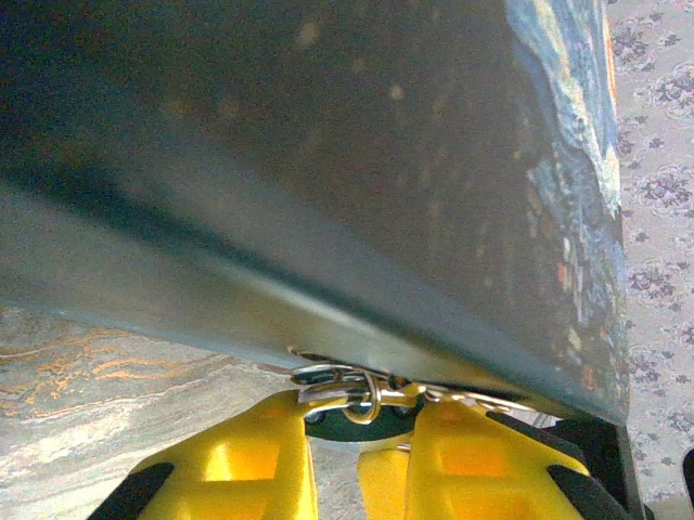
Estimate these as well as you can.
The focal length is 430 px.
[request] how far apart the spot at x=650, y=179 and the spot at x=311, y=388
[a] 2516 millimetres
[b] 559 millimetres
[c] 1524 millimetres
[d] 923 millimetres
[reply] b
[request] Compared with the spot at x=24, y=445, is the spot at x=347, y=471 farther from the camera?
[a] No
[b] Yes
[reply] b
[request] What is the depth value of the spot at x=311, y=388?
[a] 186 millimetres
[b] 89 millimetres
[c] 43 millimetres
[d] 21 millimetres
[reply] b
